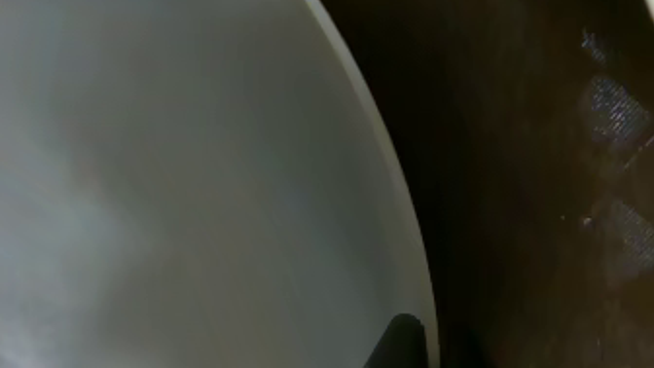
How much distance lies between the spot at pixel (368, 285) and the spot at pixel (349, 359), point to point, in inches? 0.6 inches
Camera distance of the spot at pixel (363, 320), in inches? 4.3 inches
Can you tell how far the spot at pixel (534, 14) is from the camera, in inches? 3.5 inches
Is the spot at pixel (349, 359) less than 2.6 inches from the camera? no
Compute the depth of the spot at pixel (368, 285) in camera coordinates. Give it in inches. 4.2 inches
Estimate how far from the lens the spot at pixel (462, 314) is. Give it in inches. 4.2 inches
